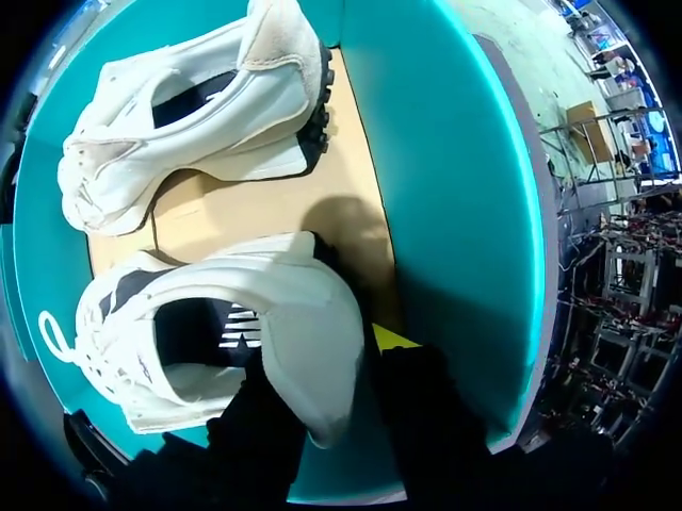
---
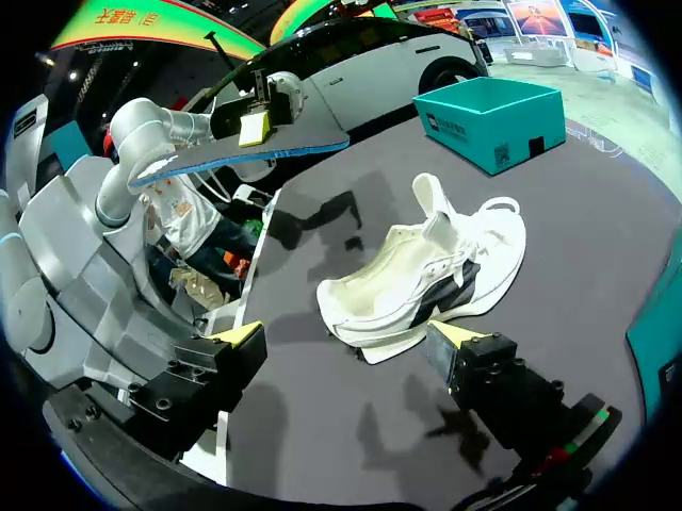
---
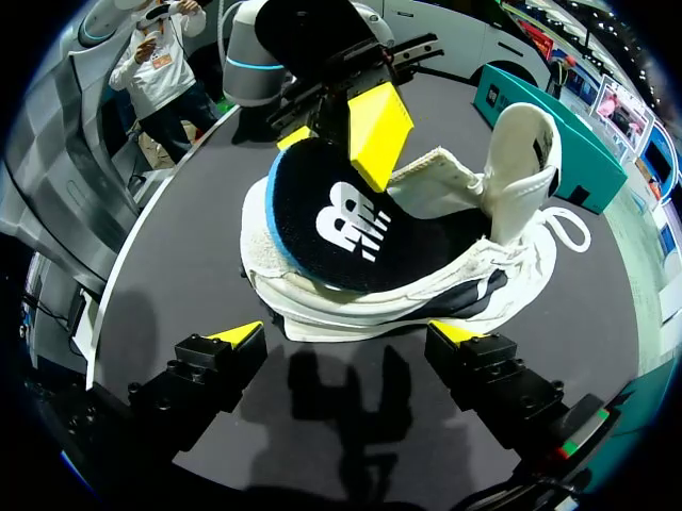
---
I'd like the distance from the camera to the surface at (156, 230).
242mm
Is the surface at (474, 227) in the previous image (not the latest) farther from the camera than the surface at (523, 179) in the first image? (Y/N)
Y
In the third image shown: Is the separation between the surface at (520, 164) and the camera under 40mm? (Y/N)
N
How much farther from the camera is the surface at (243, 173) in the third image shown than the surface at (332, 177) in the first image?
121mm
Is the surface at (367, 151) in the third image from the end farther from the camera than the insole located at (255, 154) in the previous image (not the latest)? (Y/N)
Y
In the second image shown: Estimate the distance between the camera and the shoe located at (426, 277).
194mm
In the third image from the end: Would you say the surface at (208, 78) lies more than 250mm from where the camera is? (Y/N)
N
